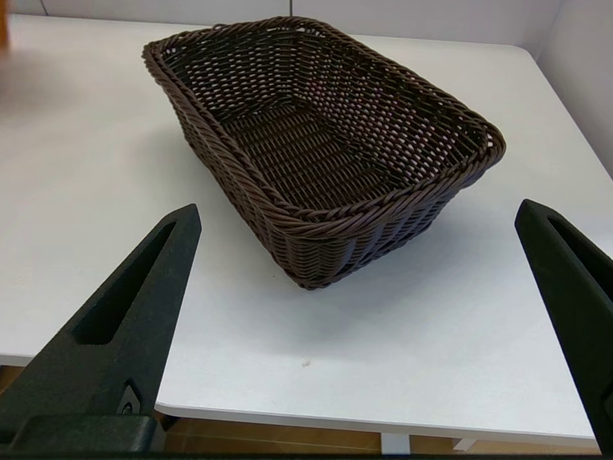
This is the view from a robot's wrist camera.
depth reading for the spot at pixel <77, 436>: 2in
dark brown basket in frame: True
depth at the spot at pixel <322, 421>: 11in
